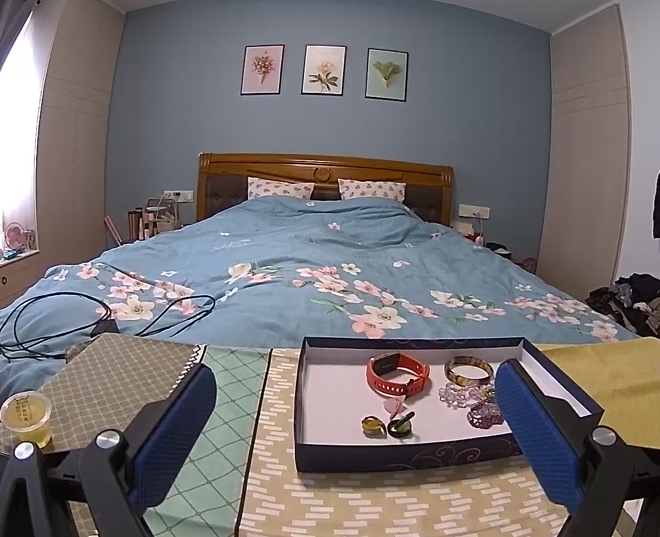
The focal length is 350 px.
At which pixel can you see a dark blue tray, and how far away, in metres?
(411, 454), 0.236 metres

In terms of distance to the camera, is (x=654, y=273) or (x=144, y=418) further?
(x=654, y=273)

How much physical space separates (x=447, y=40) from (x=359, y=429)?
2727mm

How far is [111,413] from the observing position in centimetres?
26.8

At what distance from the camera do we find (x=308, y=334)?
0.614m

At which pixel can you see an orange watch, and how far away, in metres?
[399,371], 0.396 metres

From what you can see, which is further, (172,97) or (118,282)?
(172,97)

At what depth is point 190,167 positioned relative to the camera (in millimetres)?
2384

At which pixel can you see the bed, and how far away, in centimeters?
(295,286), 77.9 centimeters

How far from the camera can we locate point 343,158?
230.4cm

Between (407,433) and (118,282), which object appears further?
(118,282)

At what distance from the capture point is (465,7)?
1999 millimetres

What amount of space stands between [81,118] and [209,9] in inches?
50.64

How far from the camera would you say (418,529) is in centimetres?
18.4

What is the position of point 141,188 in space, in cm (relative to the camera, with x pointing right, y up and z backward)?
(-150.3, 61.9, -242.3)

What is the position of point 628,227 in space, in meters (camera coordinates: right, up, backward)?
(1.732, 0.236, -1.475)

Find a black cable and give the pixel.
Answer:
(68, 320)

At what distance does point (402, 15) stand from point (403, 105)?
0.758 metres

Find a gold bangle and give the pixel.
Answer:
(468, 370)

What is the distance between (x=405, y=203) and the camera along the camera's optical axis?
2.258 m

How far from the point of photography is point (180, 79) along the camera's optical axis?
2215 mm

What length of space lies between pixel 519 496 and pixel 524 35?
3113mm
